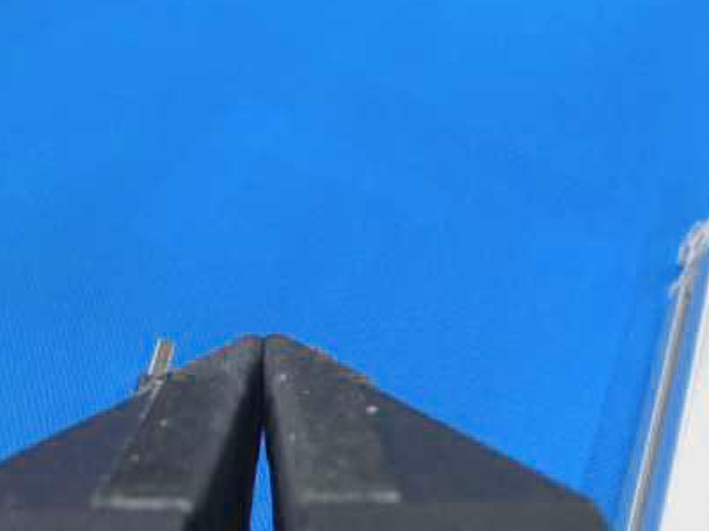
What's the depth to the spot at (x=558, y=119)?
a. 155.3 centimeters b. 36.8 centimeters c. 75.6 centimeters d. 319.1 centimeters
b
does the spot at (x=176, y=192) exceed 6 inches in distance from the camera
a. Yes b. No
a
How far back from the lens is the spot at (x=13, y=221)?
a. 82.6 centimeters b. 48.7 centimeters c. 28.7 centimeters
c
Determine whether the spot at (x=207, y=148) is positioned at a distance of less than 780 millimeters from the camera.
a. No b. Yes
b
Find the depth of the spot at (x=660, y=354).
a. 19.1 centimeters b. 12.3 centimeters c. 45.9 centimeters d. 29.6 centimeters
d
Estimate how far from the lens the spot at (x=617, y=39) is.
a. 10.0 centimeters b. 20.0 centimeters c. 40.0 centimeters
c
